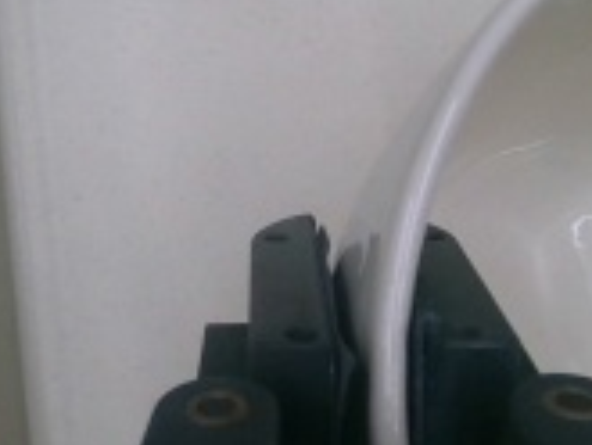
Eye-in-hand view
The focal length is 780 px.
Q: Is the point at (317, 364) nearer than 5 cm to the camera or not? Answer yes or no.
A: No.
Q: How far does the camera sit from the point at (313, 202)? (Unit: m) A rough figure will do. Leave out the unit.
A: 0.18
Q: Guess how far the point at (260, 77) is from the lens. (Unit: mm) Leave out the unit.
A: 183
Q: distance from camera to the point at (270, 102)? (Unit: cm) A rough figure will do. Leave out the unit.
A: 18
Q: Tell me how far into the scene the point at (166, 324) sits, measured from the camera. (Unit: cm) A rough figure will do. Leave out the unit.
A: 18
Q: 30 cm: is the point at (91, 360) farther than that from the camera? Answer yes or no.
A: No.
